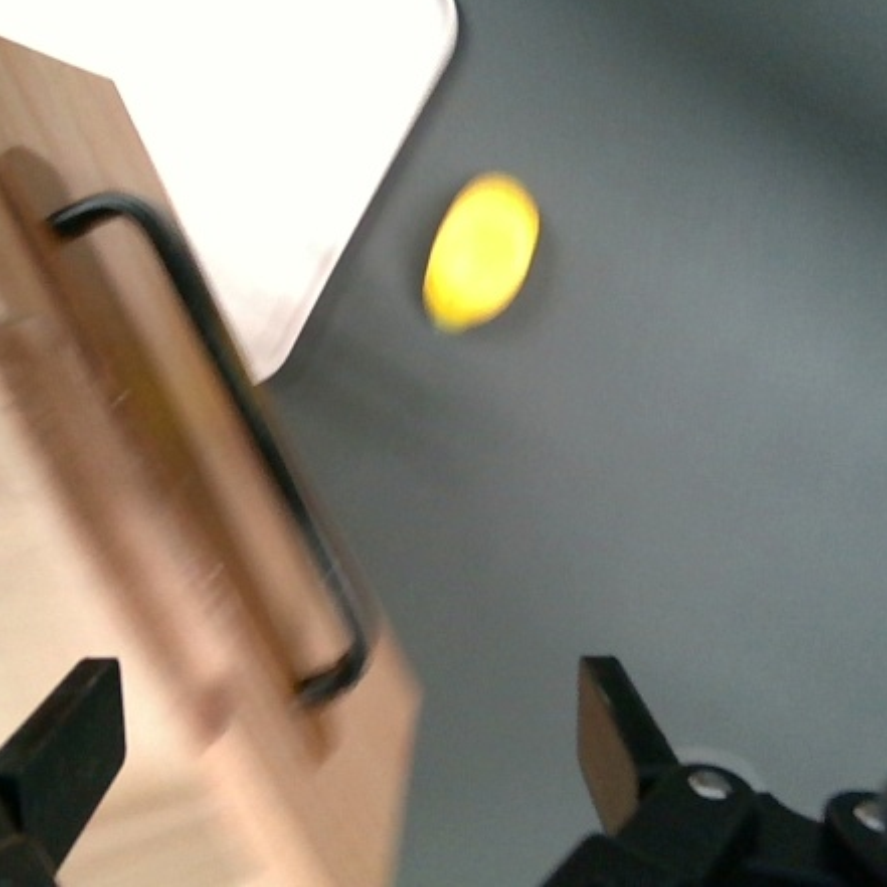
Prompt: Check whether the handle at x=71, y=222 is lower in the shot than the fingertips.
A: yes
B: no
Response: B

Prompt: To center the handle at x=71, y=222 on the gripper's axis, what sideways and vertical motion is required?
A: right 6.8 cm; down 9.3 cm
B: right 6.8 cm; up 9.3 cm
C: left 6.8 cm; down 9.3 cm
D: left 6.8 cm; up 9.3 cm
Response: D

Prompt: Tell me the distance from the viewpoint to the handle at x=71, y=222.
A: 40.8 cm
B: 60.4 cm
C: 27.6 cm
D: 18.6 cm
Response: D

